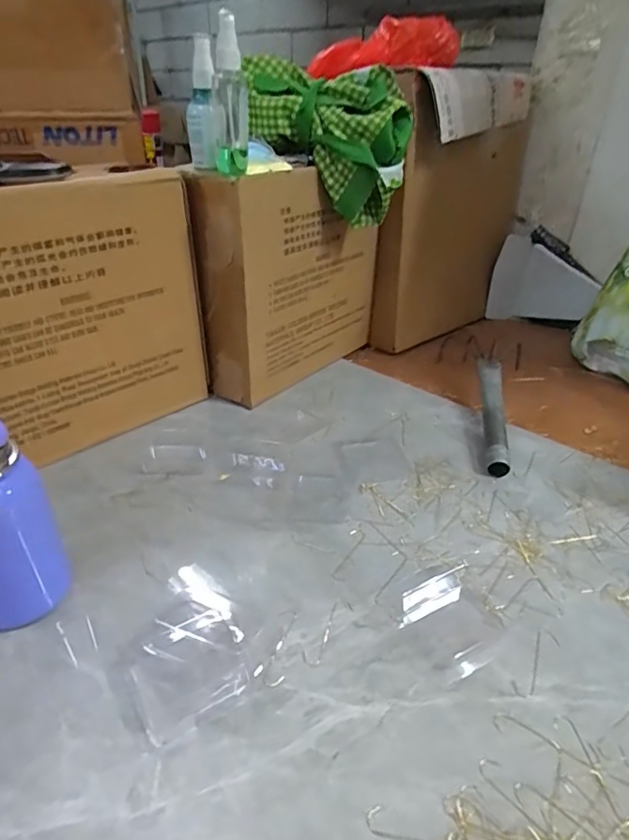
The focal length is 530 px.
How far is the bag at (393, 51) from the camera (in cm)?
70.3
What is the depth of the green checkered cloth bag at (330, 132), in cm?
62.8
